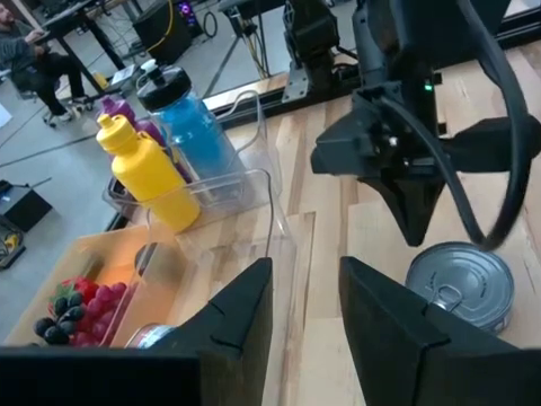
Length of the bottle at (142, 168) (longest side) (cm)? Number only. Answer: 18.8
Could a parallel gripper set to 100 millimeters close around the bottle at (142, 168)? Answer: yes
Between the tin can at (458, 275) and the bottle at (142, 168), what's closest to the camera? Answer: tin can
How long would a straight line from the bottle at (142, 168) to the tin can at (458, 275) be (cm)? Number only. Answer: 39.6
